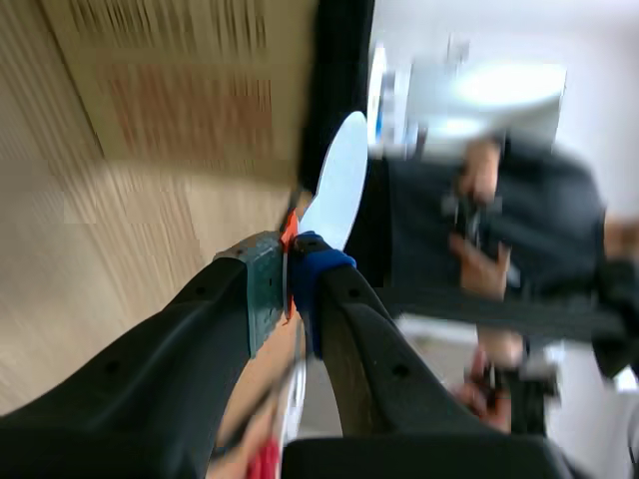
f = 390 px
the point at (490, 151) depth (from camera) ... 1.033 meters
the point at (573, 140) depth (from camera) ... 2.335 meters
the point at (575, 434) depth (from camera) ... 2.576 meters
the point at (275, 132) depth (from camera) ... 0.141 meters
